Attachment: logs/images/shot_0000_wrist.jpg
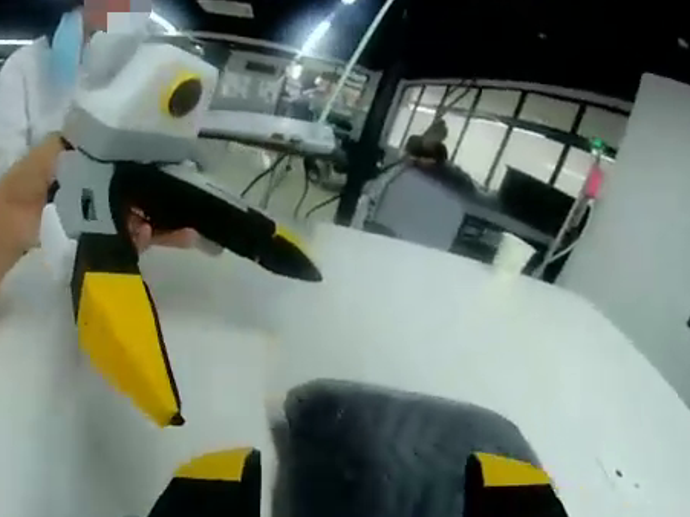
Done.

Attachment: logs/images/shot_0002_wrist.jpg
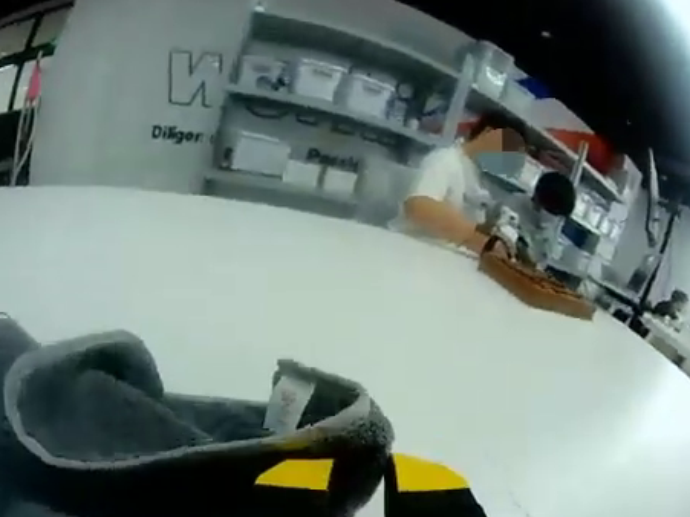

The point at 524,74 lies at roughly two hundred seventy-five centimetres from the camera.
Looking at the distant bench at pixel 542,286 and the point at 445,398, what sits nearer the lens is the point at 445,398.
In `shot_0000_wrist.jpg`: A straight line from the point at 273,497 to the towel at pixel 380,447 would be seven centimetres long.
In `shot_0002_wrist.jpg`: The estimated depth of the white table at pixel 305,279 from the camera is forty-seven centimetres.
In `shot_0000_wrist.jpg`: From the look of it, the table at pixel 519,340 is thirty-seven centimetres from the camera.
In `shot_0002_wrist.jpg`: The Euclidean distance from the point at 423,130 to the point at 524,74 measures one hundred fifty-six centimetres.
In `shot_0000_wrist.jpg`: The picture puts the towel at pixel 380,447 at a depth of seventeen centimetres.
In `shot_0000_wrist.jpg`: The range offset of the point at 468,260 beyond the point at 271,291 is thirty-two centimetres.
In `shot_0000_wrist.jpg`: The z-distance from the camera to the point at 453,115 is four hundred ninety-three centimetres.
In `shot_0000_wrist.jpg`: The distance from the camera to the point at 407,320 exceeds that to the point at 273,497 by twenty centimetres.
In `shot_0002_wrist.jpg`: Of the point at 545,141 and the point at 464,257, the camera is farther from the point at 545,141.
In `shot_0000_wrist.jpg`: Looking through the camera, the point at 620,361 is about forty-five centimetres away.
